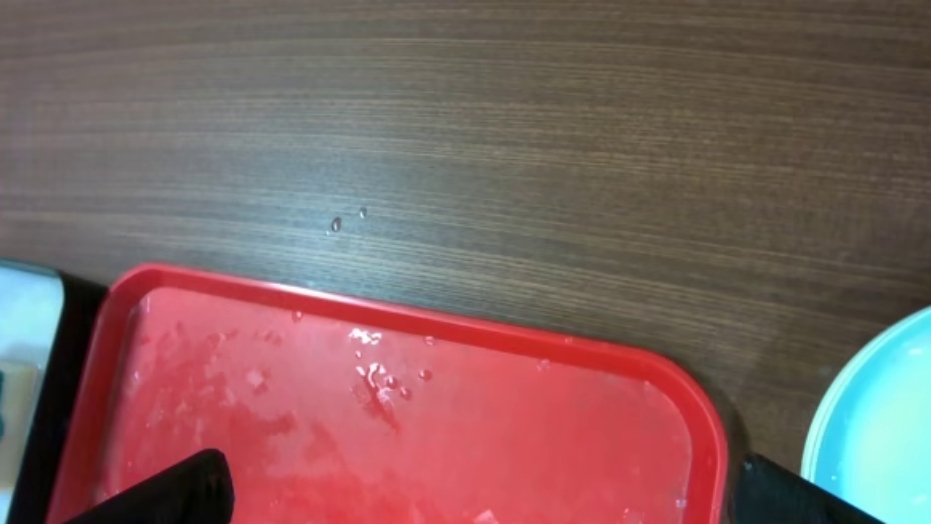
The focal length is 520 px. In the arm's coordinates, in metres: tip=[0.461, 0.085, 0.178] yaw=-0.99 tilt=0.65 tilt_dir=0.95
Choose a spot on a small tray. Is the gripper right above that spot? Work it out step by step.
Small tray: pixel (451, 446)
Where the gripper would land: (575, 411)
Offset right in the image ≈ -0.069 m
Offset up in the image ≈ -0.021 m
Image right, in the arm's axes = (cos(yaw), sin(yaw)) = (cos(-0.99), sin(-0.99)) = (0.549, -0.836)
Image up, in the arm's axes = (-sin(yaw), cos(yaw)) = (0.836, 0.549)
Move = offset right × image right + offset up × image up = -0.069 × (0.549, -0.836) + (-0.021) × (0.836, 0.549) = (-0.055, 0.046) m
Target = tip + move = (0.461, 0.085) + (-0.055, 0.046) = (0.406, 0.131) m
Distance to move = √((-0.055)² + 0.046²) = 0.072 m
Lined up (within 0.02 m)? 0.072 ≥ 0.02, so no
